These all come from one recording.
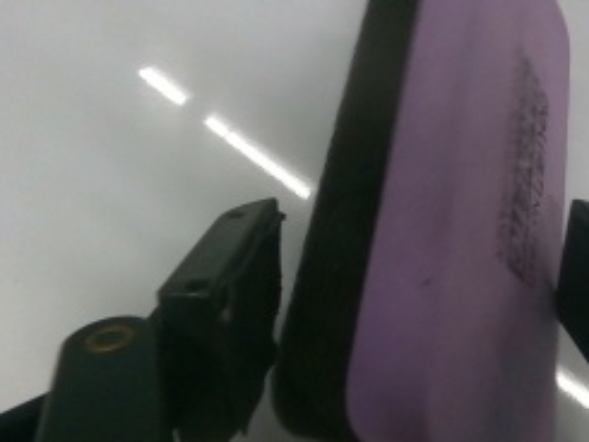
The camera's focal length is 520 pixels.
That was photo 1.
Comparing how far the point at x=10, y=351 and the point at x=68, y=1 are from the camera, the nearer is the point at x=10, y=351.
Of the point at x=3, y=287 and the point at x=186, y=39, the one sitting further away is the point at x=186, y=39.
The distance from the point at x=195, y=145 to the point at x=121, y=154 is 18 mm.
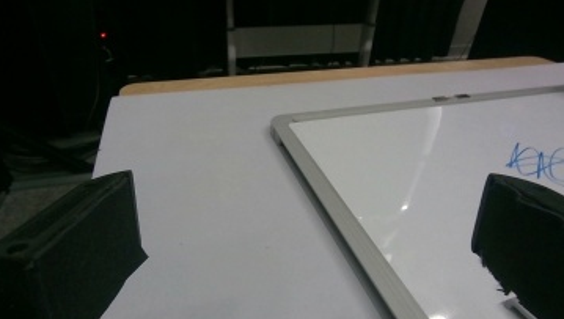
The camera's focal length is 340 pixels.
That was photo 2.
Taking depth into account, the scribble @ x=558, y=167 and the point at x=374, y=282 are 232 mm apart.
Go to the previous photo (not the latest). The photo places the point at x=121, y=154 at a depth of 134 mm.
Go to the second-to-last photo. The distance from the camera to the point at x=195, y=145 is 136 mm.
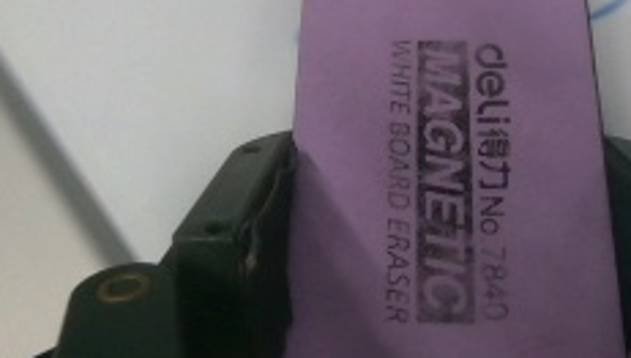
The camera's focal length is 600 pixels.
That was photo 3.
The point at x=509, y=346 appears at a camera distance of 79 mm.
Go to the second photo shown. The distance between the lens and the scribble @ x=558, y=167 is 308 mm.
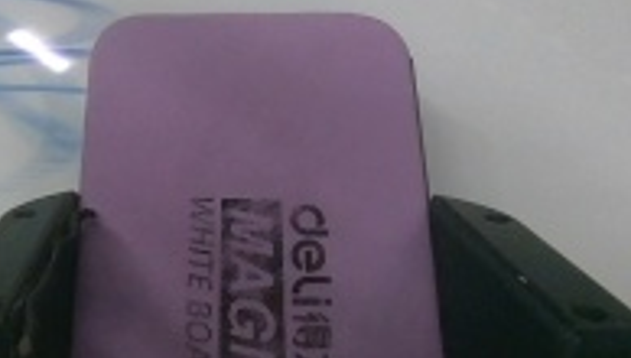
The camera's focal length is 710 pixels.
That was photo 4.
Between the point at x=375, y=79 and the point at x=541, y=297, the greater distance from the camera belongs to the point at x=375, y=79.
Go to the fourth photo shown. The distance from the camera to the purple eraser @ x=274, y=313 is 86 mm.
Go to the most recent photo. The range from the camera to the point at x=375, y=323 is 87 mm.
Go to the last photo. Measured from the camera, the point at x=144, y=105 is 94 mm away.
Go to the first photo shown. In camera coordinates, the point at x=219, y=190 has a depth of 131 mm.
